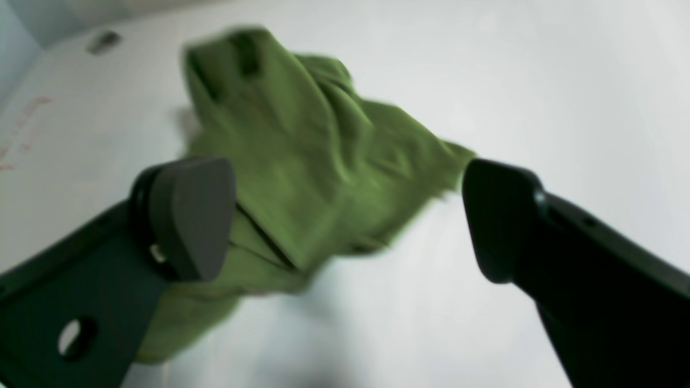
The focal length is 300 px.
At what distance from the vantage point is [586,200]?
0.235 meters

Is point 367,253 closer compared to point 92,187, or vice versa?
point 367,253

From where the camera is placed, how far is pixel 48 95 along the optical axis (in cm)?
53.5

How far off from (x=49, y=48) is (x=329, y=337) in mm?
913

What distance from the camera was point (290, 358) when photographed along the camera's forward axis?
0.720ft

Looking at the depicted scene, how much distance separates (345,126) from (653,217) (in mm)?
249

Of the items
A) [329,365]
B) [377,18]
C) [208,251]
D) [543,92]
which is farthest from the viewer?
[377,18]

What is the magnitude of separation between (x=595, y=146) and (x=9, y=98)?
95.1 centimetres

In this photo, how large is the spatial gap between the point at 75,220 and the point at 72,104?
279mm

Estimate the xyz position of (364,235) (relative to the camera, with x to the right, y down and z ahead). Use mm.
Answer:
(15, 34, 245)

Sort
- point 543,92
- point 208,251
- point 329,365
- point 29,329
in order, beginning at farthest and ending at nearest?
point 543,92 → point 329,365 → point 208,251 → point 29,329

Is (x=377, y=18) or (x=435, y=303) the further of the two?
(x=377, y=18)

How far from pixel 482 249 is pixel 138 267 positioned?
0.086 meters

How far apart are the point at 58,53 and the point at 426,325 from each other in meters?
0.900

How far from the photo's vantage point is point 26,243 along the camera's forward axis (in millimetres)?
345

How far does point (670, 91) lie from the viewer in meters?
0.269

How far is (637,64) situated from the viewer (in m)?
0.292

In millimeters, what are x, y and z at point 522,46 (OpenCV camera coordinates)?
(204, -172, 341)

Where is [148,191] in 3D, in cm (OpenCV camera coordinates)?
(-4.3, -0.1, 6.4)

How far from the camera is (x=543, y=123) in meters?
0.281

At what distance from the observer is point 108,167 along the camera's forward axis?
1.265 feet

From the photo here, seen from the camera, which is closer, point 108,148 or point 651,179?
point 651,179

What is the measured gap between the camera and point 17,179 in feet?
1.379
